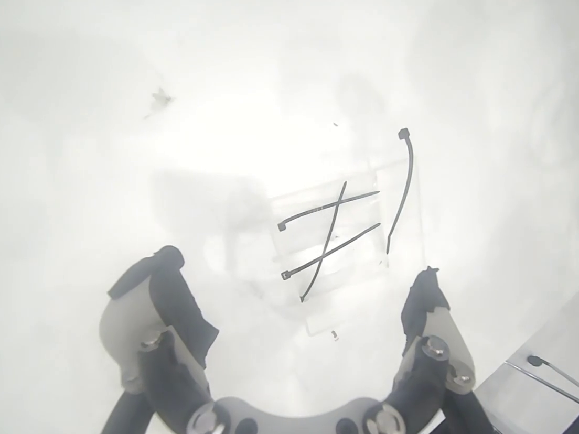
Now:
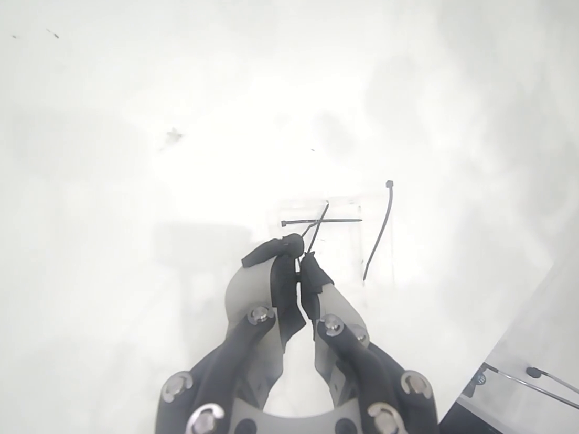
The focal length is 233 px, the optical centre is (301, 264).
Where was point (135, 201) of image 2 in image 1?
[117, 180]
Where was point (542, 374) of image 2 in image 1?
[543, 363]
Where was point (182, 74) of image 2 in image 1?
[171, 8]
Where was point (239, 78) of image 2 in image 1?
[247, 18]
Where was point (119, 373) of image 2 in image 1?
[110, 367]
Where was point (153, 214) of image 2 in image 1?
[140, 196]
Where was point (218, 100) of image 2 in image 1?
[219, 49]
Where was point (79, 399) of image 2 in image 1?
[70, 388]
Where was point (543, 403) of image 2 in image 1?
[538, 390]
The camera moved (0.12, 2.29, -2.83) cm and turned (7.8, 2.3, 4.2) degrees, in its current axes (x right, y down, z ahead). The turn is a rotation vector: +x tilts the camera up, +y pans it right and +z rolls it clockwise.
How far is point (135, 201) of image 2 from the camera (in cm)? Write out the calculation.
In image 1: (117, 180)
Lens distortion: small
Without the rotation = (117, 180) rotated by (-7.8, -2.3, -4.2) degrees = (104, 226)
Shift in x = 104 - 135 = -31 px
Pixels from centre = 104 - 301 = -197 px
Depth = (focal length * move right - pixels from centre * move ahead) / shift = (233 * 0.12 - (-197) * (-2.83)) / (-31) = (27.96 - 557.51) / (-31) = -529.55 / (-31) = 17.1 cm
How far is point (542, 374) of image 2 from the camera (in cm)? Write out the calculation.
In image 1: (543, 363)
Lens distortion: small
Without the rotation = (543, 363) rotated by (-7.8, -2.3, -4.2) degrees = (546, 379)
Shift in y = 379 - 374 = 5 px, too small to triangulate
Depth: about 146.4 cm
